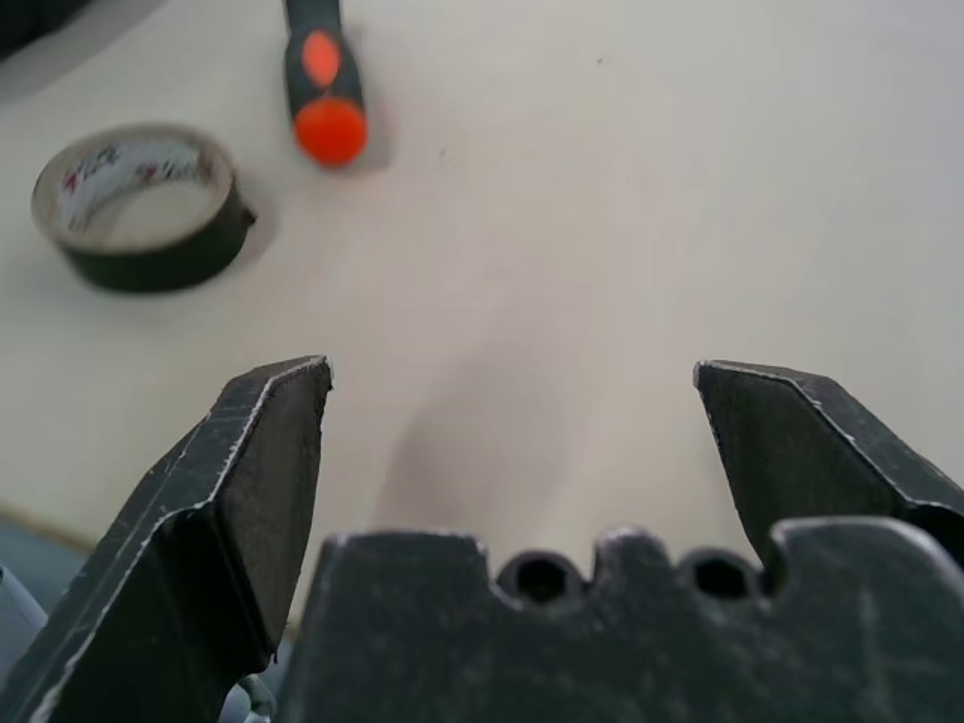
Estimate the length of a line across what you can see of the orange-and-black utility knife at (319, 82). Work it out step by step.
True span ≈ 2.5 cm
Endpoints: (286, 87), (359, 76)
Apparent span = √((359 - 286)² + (87 - 76)²) = 74 px
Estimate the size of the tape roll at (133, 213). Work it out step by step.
True span ≈ 4.9 cm
Endpoints: (58, 245), (233, 172)
Apparent span = √((233 - 58)² + (245 - 172)²) = 190 px
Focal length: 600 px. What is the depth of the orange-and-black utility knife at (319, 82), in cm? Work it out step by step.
Distance from the camera = focal length · true span / apparent span = 600 · 2.5 / 74 = 20.3 cm
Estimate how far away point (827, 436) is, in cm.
6.9
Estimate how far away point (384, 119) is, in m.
0.214
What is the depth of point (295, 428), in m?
0.082
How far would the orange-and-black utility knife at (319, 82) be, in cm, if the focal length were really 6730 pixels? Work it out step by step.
Distance from the camera = focal length · true span / apparent span = 6730 · 2.5 / 74 = 227.4 cm
